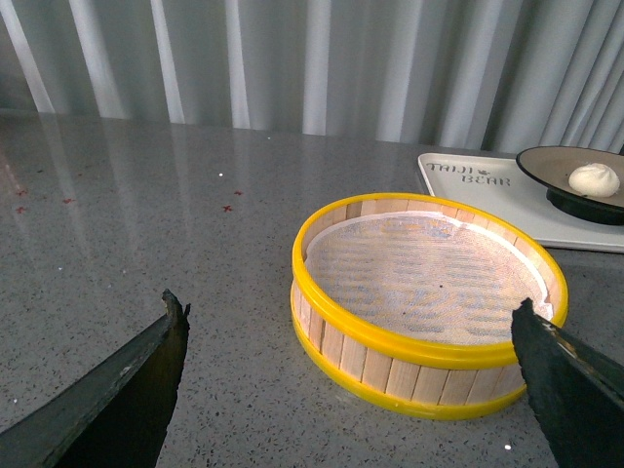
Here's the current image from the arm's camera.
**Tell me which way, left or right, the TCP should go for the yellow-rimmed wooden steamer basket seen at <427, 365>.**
right

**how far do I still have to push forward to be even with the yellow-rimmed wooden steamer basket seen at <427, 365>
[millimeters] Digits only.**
90

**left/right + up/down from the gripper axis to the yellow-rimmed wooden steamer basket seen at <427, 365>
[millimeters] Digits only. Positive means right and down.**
62, 115

